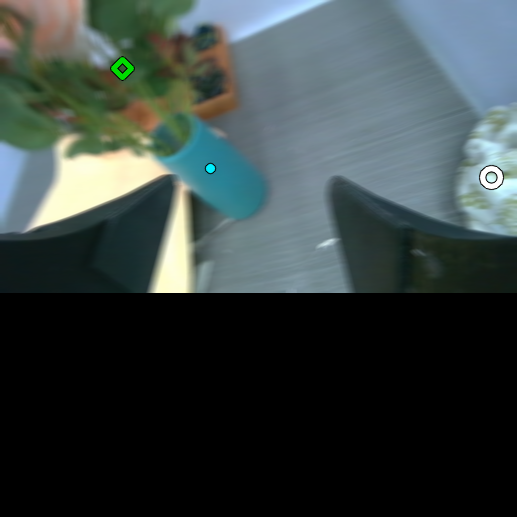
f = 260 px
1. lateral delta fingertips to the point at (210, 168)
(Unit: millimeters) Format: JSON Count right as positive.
{"right_mm": -54}
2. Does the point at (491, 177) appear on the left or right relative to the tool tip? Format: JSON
{"result": "right"}
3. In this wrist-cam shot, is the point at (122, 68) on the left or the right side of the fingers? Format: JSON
{"result": "left"}
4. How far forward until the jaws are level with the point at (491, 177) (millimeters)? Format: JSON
{"result_mm": 76}
